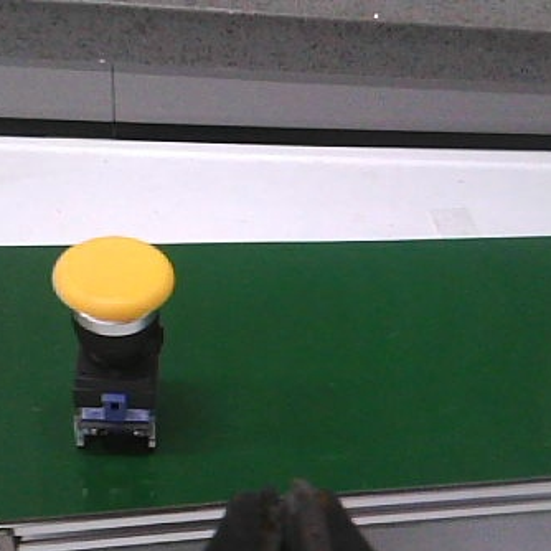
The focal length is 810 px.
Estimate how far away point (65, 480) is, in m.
0.293
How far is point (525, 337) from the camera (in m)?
0.378
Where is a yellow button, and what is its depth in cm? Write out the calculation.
Position in the image: (113, 279)
Edge pixels: (53, 278), (174, 278)
Size in the image = 174 - 53 = 121 px
True size ≈ 3.9 cm
Distance from the camera = focal length × true size / size in the image = 810 × 3.9 / 121 = 26.1 cm
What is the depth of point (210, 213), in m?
0.527
